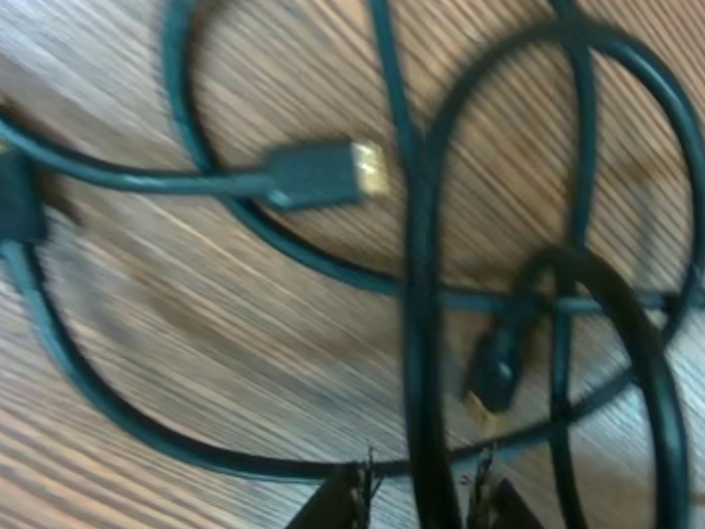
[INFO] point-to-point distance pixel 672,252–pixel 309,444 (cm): 11.9
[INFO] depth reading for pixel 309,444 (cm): 18.5
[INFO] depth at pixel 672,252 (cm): 17.9
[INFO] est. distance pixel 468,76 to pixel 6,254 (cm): 11.1
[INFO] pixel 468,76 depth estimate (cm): 15.3
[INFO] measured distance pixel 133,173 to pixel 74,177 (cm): 1.2
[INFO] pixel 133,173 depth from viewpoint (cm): 14.7
